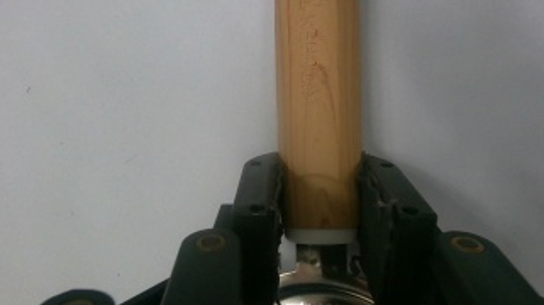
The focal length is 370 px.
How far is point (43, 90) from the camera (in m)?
0.133
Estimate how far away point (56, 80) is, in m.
0.132
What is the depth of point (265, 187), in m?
0.083
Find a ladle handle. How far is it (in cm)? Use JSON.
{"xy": [317, 94], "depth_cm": 8.8}
